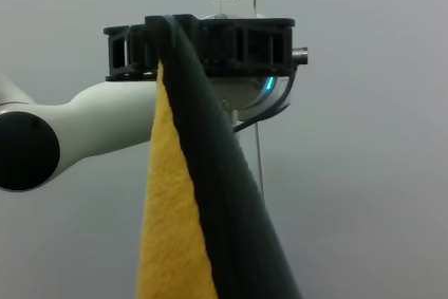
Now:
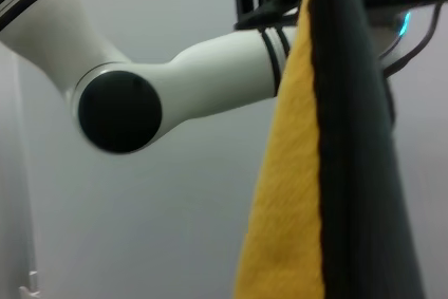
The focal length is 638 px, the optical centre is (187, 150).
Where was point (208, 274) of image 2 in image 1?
out of view
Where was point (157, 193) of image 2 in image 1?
[66, 230]
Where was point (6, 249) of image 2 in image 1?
out of view
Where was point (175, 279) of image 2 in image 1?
out of view
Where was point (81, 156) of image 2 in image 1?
out of view
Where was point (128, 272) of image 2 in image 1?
out of view
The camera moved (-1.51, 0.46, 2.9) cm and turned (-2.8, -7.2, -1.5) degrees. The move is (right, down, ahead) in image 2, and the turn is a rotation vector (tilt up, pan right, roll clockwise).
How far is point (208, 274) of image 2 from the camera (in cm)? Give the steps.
Match in image 1: out of view, so can't triangulate
Depth by eye ~ 75.2 cm
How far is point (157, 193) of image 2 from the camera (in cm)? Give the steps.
Match in image 1: (66, 230)
Lens distortion: small
With the camera's turn undone = (66, 230) rotated by (2.8, 7.2, 1.5) degrees = (146, 195)
Disparity in x = 146 - 157 = -11 px
Pixels from centre = 146 - 187 = -41 px
Depth = (focal length * move right - pixels from centre * move ahead) / disparity = (638 * (-1.51) - (-41) * 2.9) / (-11) = (-963.38 - (-118.9)) / (-11) = -844.48 / (-11) = 76.8 cm
